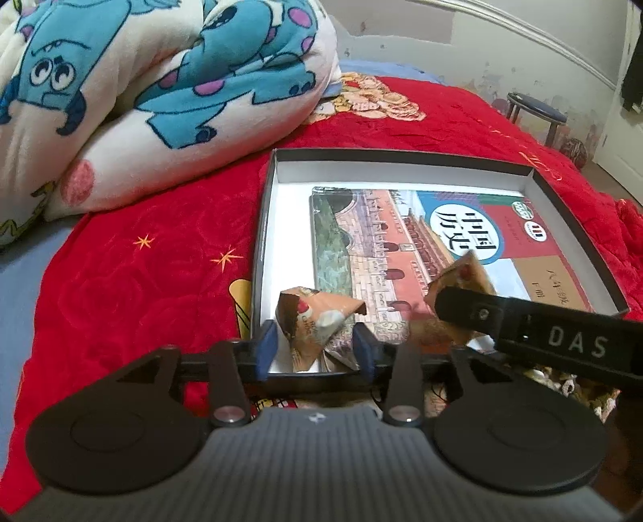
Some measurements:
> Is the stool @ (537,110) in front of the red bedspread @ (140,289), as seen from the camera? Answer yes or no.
no
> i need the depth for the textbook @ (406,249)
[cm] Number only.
24.1
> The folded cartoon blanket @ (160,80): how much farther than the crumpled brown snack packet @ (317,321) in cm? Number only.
10.7
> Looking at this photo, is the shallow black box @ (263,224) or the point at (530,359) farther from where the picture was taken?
shallow black box @ (263,224)
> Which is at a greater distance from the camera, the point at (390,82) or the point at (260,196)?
point at (390,82)
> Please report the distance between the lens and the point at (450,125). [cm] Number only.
43.8
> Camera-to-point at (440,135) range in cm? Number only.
40.7
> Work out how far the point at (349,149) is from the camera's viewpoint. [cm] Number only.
28.7
